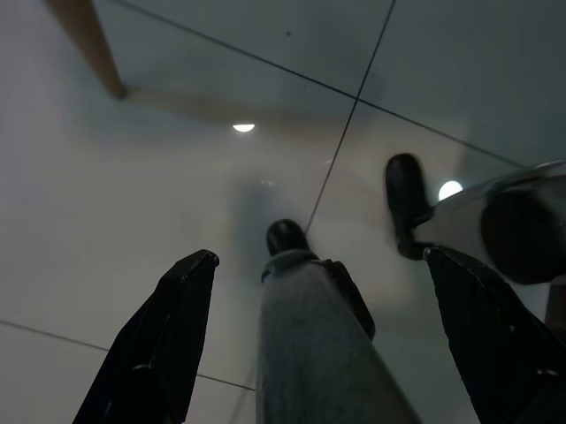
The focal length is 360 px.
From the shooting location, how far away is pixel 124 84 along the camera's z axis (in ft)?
1.94

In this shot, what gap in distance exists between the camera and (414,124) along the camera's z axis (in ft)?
2.10

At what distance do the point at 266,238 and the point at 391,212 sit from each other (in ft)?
0.74

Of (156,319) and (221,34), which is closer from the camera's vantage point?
(156,319)

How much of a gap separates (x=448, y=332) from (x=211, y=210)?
1.791ft

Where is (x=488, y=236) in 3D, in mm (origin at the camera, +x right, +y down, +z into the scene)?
(197, 24, 349)

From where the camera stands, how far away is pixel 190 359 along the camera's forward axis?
0.09 meters

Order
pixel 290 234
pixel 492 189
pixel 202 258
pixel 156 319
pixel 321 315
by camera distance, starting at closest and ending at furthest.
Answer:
1. pixel 156 319
2. pixel 202 258
3. pixel 321 315
4. pixel 492 189
5. pixel 290 234

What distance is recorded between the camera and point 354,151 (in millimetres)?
630

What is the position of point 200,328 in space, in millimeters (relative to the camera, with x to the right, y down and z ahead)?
(-24, 32, 99)

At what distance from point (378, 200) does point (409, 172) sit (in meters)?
0.07

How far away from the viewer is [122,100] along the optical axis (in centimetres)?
59.4

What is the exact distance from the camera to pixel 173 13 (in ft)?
1.95

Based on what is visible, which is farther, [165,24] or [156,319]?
[165,24]

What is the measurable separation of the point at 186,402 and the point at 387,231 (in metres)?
0.59

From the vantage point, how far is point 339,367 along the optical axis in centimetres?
13.7

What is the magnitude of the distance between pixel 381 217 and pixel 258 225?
0.714 ft

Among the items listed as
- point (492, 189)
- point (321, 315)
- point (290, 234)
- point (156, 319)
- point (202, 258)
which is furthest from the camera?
point (290, 234)

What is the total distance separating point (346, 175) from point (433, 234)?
0.19m

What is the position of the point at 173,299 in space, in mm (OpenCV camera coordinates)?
(-25, 20, 81)

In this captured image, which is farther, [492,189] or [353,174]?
[353,174]

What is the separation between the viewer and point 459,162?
65.0cm

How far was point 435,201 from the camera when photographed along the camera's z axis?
2.122 feet
